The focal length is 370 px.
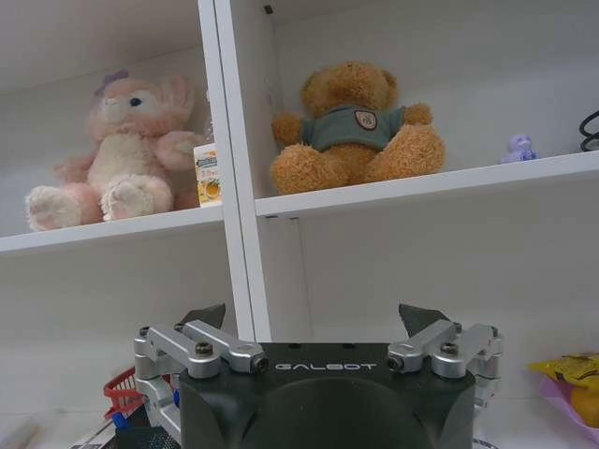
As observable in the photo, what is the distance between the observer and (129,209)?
0.467 m

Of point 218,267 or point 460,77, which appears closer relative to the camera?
point 460,77

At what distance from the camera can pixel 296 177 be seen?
40.6 centimetres

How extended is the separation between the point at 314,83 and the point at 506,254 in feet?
1.312

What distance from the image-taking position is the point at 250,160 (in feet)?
1.351

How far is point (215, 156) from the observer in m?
0.447

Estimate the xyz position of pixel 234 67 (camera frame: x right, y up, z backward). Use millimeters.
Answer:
(-68, 179, -410)

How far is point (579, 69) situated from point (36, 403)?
1.156 metres

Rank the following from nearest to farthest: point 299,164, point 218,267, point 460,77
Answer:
point 299,164 < point 460,77 < point 218,267

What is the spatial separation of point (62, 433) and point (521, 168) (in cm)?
82.2

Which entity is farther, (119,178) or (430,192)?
(119,178)

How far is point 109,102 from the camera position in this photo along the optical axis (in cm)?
56.5

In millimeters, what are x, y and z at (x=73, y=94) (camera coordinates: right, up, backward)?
(-442, 267, -727)

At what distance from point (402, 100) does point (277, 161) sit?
0.984 feet

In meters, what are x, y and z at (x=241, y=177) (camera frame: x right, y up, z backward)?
(-0.059, 0.056, -0.410)

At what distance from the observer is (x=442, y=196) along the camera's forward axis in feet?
1.503

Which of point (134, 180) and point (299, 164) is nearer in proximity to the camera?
point (299, 164)

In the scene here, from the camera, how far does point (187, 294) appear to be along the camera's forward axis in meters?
0.685

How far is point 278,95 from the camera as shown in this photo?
0.610m

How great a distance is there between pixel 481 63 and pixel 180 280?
2.086 feet

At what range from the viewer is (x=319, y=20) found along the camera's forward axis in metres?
0.625

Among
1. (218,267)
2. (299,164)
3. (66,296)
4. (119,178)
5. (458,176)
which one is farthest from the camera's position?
(66,296)

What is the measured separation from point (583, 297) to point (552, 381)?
0.145 meters
